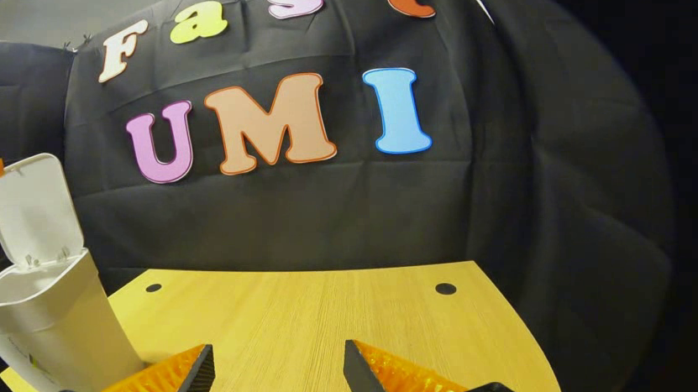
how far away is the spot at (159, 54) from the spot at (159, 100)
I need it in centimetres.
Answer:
Roughly 26 centimetres in a straight line.
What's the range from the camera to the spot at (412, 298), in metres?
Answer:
0.57 metres.
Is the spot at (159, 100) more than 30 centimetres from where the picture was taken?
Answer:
Yep
